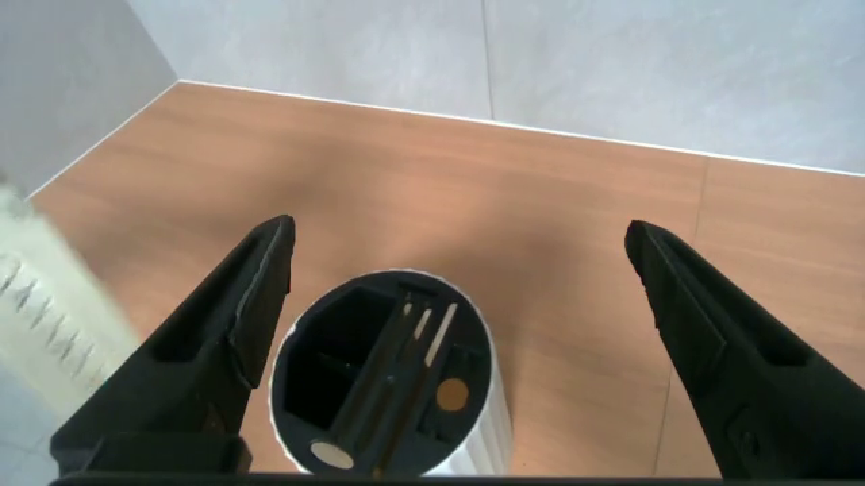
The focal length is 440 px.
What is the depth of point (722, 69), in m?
0.510
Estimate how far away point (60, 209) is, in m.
0.889
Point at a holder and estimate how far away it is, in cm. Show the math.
Pixel: (385, 392)
Edge pixels: (273, 373), (492, 373)
Size in pixels = 492 - 273 = 219 px
Physical size ~ 14.2 cm
Depth = focal length * physical size / size in pixels = 440 * 14.2 / 219 = 28.5 cm
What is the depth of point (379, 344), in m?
0.300
